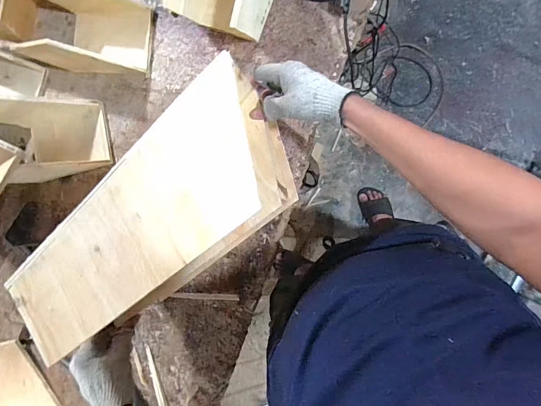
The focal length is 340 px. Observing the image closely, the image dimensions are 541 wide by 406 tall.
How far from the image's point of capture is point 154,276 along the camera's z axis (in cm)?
39.2

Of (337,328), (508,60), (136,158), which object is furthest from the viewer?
(508,60)

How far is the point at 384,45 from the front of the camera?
4.081 feet

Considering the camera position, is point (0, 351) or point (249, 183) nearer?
point (249, 183)

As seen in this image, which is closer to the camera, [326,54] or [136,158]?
[136,158]

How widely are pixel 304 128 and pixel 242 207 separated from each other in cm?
30.6

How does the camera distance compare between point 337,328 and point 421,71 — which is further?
point 421,71

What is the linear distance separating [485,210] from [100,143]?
670 mm

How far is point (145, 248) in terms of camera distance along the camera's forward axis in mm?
393

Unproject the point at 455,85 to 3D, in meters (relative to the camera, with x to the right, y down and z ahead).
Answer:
(0.692, -0.442, 1.235)

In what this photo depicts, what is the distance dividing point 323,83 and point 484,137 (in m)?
1.06

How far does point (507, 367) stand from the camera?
241 millimetres

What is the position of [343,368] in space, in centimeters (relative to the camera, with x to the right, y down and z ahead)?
(6.5, 14.6, 31.2)

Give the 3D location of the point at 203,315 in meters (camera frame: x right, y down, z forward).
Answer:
(-0.130, 0.214, 0.661)

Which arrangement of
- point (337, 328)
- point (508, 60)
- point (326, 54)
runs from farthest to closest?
point (508, 60), point (326, 54), point (337, 328)

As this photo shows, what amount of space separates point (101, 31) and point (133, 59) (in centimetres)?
9.6

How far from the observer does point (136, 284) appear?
393 millimetres

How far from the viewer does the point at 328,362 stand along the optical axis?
0.33 meters

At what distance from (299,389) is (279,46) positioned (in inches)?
21.90

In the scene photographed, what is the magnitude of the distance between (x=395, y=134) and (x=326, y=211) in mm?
959

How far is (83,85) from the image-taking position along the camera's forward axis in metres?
0.69

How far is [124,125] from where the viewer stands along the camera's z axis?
26.82 inches

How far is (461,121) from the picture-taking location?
48.49 inches
